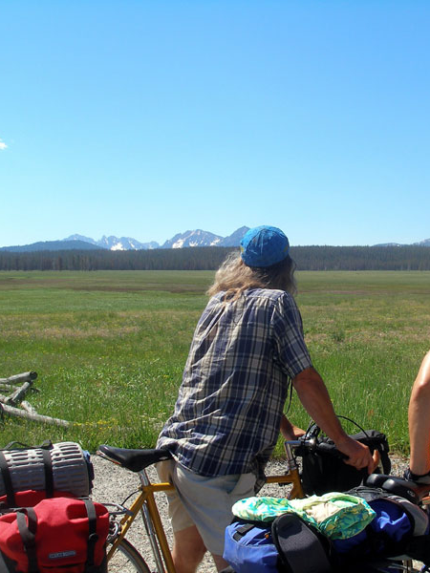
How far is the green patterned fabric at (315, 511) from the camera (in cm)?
163.5
